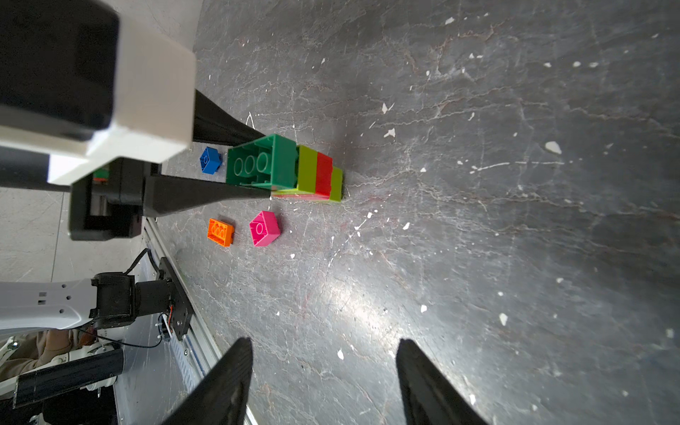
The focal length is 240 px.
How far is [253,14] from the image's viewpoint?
398 millimetres

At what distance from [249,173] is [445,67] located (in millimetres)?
174

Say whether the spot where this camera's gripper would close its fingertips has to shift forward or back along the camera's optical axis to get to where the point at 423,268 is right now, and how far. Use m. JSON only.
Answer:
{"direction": "forward", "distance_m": 0.096}

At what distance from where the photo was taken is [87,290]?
0.403m

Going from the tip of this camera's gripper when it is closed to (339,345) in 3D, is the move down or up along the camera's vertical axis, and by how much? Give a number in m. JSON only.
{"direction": "down", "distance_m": 0.071}

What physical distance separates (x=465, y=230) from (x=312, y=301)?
16.7cm

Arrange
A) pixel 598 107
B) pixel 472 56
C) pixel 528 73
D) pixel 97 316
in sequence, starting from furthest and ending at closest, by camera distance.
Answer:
pixel 97 316 > pixel 472 56 > pixel 528 73 > pixel 598 107

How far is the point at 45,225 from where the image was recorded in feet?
1.859

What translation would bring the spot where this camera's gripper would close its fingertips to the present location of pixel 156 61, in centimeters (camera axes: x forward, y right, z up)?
(-2.6, -5.0, 9.2)

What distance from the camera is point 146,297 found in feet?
1.538

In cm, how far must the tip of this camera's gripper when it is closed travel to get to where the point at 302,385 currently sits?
21.2

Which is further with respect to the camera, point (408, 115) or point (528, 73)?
point (408, 115)

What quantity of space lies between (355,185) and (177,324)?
1.466ft

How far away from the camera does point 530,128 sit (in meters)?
0.155

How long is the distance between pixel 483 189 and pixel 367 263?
11.0 centimetres

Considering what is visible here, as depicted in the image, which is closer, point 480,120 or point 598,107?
point 598,107

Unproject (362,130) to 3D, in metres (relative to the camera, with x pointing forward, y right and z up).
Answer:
(0.239, 0.034, 0.078)

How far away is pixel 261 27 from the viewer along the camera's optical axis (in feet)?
1.235

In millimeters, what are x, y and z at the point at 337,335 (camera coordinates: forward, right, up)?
(239, 9, -114)

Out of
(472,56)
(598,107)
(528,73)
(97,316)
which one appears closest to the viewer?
(598,107)

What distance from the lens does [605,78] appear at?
0.136m

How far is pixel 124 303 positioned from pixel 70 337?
1.340 ft

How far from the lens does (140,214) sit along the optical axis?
140 millimetres

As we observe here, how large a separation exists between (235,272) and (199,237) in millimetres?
146

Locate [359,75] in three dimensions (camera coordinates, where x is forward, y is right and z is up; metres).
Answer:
(0.247, 0.032, 0.133)

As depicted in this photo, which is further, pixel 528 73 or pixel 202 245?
pixel 202 245

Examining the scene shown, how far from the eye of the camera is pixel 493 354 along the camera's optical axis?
15.9 centimetres
